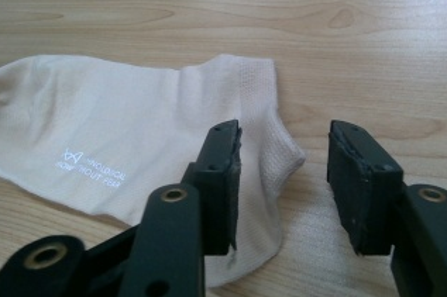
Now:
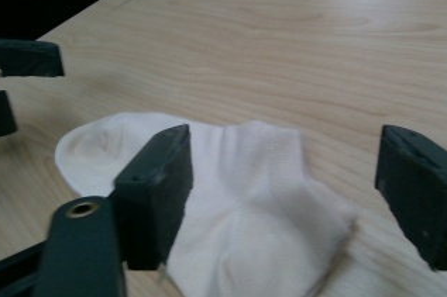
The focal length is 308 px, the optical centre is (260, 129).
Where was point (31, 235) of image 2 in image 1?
out of view
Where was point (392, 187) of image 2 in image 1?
on the gripper
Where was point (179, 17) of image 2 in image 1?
out of view
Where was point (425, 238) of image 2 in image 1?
on the gripper
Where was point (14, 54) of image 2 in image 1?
moved
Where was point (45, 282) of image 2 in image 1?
on the gripper
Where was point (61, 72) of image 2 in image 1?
moved
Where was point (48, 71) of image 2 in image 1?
moved
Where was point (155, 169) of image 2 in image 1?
on the gripper
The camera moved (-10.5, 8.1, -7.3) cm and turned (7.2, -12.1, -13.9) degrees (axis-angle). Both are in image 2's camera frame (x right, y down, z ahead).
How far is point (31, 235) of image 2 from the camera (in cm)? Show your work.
In image 1: out of view, so can't triangulate
Estimated depth ≈ 18.2 cm
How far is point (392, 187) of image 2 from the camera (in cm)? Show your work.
In image 1: it moves with the camera, so can't triangulate
Estimated depth ≈ 8.7 cm
